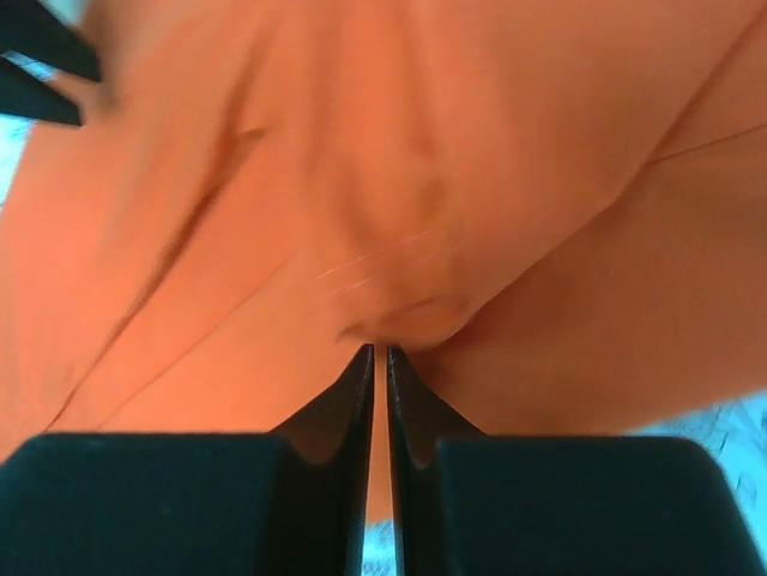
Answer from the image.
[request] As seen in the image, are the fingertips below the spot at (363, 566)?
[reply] no
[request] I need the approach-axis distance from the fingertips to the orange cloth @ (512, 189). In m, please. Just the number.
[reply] 0.013
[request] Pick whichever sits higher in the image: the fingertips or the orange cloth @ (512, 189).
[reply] the orange cloth @ (512, 189)
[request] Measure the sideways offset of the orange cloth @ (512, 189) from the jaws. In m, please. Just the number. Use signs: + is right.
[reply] 0.033
